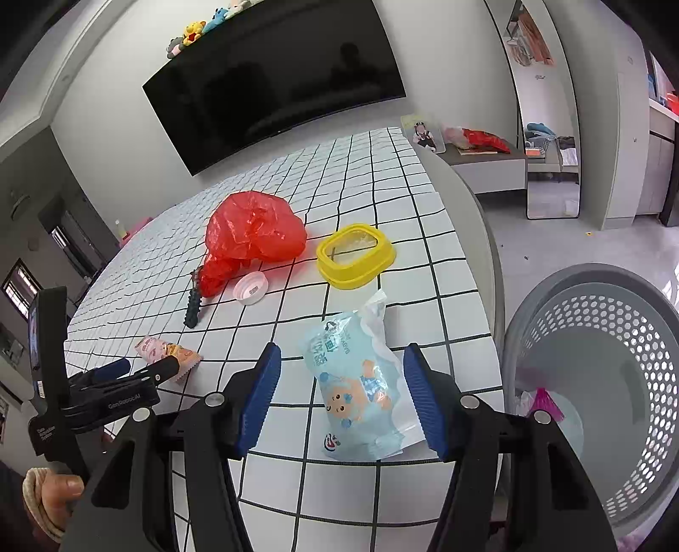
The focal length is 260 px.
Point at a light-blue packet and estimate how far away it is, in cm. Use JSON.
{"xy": [361, 382], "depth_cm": 12.8}
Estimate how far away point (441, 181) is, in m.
0.309
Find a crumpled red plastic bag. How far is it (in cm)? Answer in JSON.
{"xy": [254, 231], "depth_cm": 23.4}
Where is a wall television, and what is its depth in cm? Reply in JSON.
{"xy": [276, 85], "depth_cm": 102.2}
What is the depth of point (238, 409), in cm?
7.3
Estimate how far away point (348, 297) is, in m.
0.222
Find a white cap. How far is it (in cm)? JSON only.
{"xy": [251, 288], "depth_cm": 27.1}
